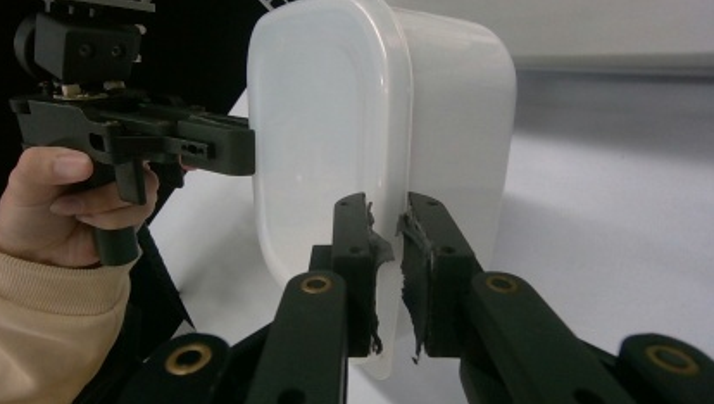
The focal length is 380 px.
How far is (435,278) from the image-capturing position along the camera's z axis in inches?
2.99

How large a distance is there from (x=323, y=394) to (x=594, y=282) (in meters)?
0.16

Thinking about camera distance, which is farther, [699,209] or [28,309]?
[28,309]

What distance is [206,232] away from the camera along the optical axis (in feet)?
1.34

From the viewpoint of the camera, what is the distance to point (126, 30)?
0.690 feet

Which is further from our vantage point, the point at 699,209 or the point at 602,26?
the point at 602,26

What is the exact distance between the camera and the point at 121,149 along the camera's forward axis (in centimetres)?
18.3

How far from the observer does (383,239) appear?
110 millimetres

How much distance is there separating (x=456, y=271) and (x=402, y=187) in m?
0.04

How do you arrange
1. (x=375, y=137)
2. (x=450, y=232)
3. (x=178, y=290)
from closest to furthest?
(x=450, y=232) < (x=375, y=137) < (x=178, y=290)

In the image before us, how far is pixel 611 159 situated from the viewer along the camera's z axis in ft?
0.59

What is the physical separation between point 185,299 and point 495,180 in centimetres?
32.8

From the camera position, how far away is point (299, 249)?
190 millimetres

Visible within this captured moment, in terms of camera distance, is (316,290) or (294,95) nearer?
(316,290)

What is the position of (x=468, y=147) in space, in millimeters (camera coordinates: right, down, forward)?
(42, -21, 143)

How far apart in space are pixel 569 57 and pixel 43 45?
28.0 cm

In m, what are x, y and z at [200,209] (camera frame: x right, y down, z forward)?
(-0.186, 0.009, 0.445)

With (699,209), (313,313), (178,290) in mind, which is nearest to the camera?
(313,313)

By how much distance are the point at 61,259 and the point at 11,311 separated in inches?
1.60

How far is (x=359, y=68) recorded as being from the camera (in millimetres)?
118

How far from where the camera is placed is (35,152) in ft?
0.62

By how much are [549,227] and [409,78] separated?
0.12 m

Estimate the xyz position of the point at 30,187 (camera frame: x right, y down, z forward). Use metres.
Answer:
(-0.175, -0.008, 0.198)
